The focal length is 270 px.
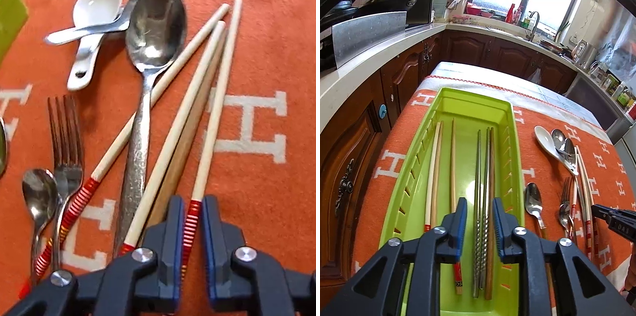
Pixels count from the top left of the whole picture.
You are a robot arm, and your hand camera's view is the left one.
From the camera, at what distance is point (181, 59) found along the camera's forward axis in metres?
0.153

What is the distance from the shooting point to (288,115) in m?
0.134

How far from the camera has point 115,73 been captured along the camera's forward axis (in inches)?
6.46

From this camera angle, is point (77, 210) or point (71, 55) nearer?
point (77, 210)

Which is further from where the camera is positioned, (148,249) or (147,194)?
(147,194)

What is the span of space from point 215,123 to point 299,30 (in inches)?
3.84

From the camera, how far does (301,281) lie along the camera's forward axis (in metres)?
0.069

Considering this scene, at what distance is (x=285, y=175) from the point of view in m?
0.125

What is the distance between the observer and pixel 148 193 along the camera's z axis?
0.427 ft

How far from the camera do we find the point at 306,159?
12.5 centimetres

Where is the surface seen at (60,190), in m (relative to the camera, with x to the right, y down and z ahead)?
(-0.055, 0.019, 0.143)

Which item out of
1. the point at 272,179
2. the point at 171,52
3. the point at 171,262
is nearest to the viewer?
the point at 171,262

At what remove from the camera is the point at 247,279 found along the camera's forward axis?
74 mm

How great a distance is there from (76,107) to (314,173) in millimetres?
146

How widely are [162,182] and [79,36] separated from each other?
0.318 ft

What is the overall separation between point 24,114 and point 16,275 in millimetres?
108

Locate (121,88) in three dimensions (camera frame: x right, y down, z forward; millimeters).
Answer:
(-23, -43, 159)
